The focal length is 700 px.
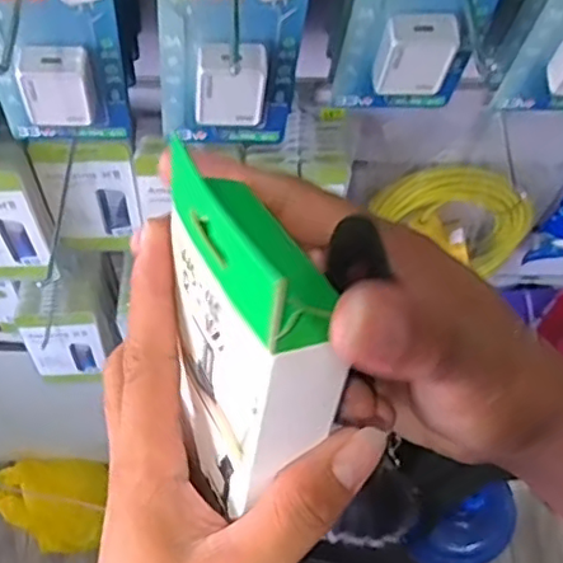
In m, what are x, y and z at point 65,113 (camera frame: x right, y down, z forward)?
(-0.138, -0.105, 0.451)

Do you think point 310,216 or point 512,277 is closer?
point 310,216

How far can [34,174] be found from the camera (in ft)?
2.059

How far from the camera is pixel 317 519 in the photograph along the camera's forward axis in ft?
0.700

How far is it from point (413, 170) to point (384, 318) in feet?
1.728

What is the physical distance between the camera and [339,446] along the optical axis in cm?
22.5

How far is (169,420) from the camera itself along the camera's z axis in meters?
0.243

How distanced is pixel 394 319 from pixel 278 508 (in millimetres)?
73

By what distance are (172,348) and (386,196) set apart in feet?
1.644

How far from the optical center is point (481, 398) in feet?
0.706

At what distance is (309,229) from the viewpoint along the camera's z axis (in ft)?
0.844

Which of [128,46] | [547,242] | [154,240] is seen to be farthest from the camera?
[547,242]

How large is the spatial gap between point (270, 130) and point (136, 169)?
0.158m

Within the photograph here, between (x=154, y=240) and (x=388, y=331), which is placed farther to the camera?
(x=154, y=240)

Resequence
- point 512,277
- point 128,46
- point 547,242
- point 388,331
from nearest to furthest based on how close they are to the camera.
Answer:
point 388,331 → point 128,46 → point 547,242 → point 512,277

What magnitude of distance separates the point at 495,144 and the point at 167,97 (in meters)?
0.329

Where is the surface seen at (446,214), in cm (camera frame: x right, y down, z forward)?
(17.4, -6.9, 80.3)

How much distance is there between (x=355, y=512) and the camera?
1.169 ft

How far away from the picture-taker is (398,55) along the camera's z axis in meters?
0.459

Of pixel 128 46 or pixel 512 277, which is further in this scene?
pixel 512 277

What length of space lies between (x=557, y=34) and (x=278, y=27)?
0.174m

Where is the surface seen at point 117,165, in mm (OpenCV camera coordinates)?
(-147, -102, 632)

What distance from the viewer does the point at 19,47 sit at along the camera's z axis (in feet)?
1.394
